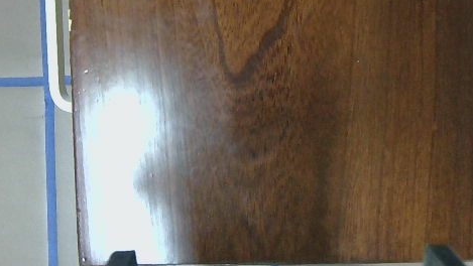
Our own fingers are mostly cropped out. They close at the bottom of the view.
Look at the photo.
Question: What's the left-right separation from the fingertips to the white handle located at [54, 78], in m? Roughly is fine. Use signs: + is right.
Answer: -0.16

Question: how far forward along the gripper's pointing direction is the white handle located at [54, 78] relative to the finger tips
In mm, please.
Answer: 218

